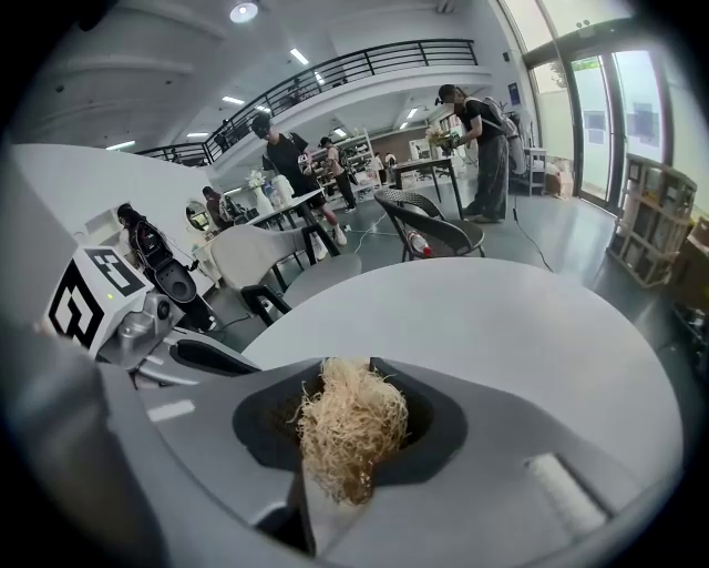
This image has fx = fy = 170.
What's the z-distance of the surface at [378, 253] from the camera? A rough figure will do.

I'd say 168 centimeters.

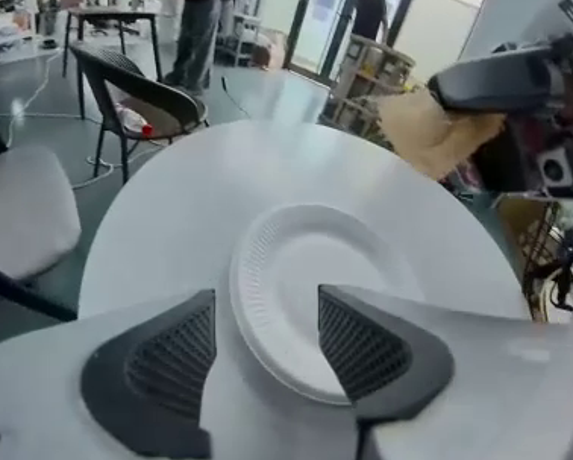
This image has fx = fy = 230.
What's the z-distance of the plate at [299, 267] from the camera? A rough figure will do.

I'd say 17 centimeters.

